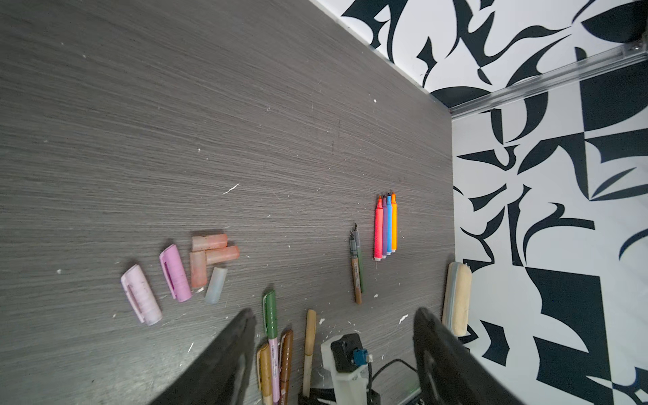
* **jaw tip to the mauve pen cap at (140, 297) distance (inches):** 9.1
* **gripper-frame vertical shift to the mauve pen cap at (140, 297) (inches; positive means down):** 3.8
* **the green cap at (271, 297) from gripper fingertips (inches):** 9.5
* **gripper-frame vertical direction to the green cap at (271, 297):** down
